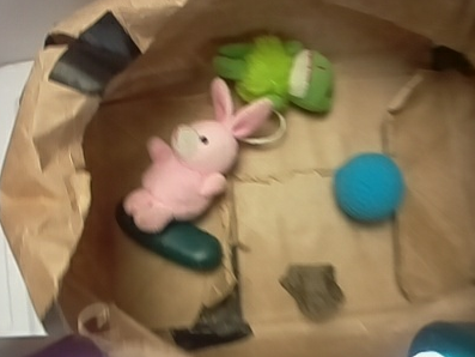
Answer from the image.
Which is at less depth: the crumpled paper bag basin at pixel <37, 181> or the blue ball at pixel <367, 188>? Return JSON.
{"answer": "crumpled paper bag basin"}

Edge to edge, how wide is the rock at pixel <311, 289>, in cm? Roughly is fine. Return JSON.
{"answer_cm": 3}

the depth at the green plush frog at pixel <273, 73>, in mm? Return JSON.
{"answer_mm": 239}

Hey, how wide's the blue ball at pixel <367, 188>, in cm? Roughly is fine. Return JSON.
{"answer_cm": 4}

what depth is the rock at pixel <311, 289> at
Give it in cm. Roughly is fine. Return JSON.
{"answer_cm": 23}

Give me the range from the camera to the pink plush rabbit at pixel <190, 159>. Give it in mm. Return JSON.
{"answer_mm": 226}

